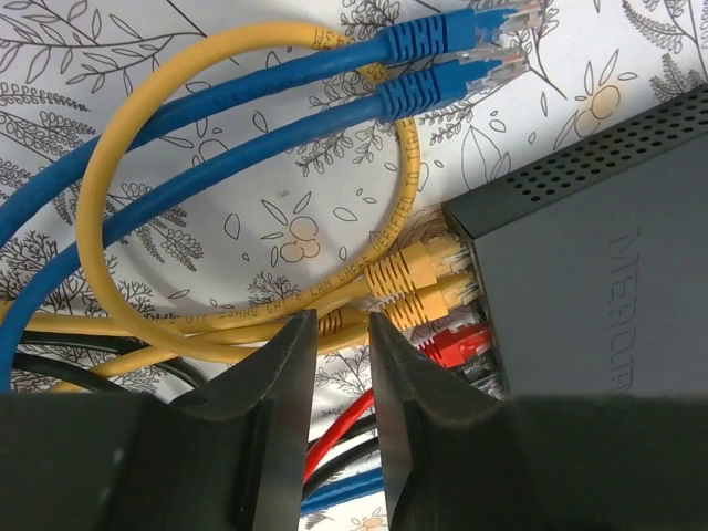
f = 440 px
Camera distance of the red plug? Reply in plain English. The z-distance from the camera to the red plug is 17 cm.
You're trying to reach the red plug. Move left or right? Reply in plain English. In the photo, the red plug is found to the right of the gripper.
